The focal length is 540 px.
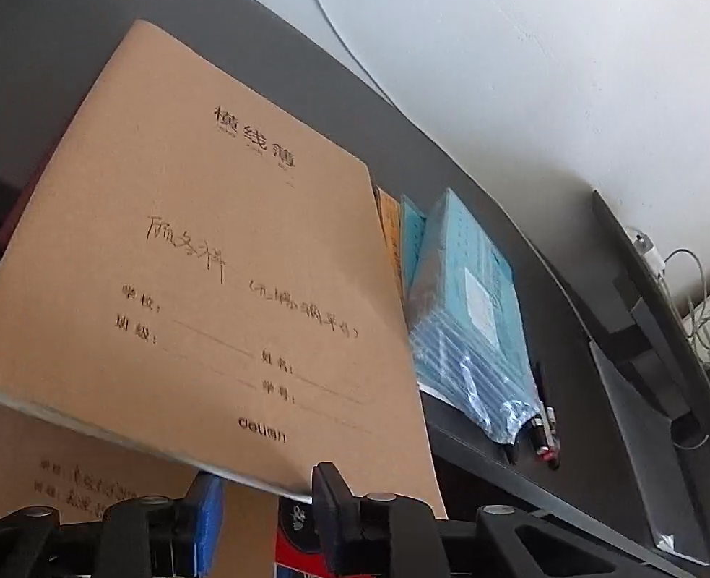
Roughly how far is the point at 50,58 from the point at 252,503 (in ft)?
0.909

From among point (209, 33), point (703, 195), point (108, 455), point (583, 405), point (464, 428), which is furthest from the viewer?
point (703, 195)

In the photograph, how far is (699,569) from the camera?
0.700m

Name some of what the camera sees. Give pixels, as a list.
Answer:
- kraft notebook [215,244]

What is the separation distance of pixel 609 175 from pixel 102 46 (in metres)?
0.697

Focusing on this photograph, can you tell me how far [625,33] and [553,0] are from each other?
0.114 m

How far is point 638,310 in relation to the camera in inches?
25.92

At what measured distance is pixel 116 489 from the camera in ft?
0.804

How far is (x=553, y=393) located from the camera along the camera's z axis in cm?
47.5

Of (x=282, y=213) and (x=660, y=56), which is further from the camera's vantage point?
(x=660, y=56)

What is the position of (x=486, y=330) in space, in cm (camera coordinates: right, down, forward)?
(7.6, 2.3, 30.6)

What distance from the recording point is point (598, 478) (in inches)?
17.81

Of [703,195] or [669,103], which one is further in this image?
[703,195]

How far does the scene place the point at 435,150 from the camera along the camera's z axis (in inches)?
26.17

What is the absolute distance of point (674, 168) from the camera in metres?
0.719

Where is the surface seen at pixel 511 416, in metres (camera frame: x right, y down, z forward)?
(0.088, 0.068, 0.285)

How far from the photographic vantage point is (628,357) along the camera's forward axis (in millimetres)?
766

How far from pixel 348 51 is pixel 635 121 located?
16.19 inches
